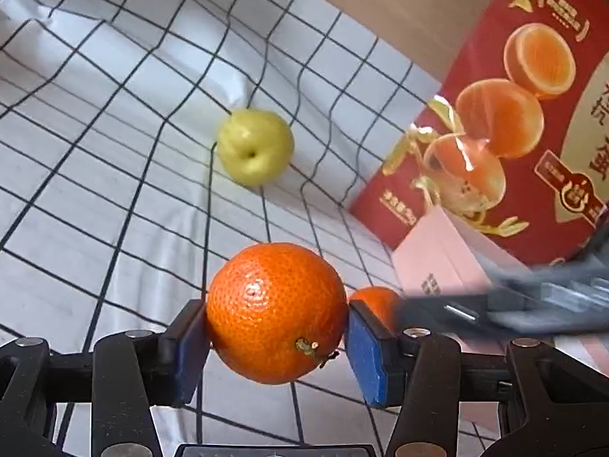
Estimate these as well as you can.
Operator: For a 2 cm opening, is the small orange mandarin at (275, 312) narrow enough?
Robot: no
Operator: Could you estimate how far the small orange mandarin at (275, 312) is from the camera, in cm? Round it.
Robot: Around 12 cm.
